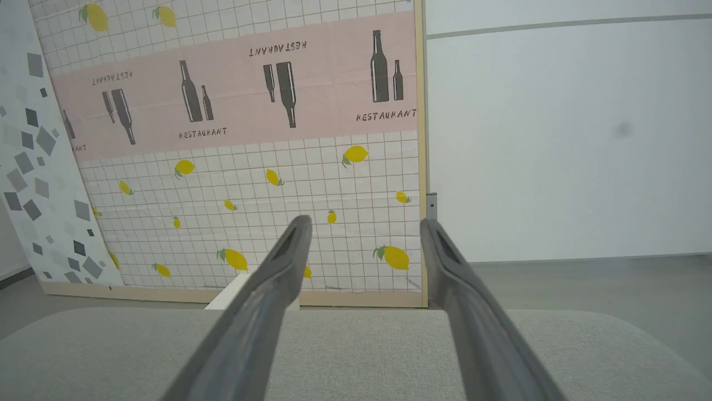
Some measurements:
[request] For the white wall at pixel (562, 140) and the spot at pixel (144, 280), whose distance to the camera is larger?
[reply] The spot at pixel (144, 280)
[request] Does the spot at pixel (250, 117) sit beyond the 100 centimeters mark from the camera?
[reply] No
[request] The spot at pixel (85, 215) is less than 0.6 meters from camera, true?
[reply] No
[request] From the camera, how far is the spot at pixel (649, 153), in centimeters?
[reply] Approximately 85.6 centimeters
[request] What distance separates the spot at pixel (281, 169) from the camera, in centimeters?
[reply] Approximately 87.7 centimeters
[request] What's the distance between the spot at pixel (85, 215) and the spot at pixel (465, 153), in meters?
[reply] Approximately 1.467 meters
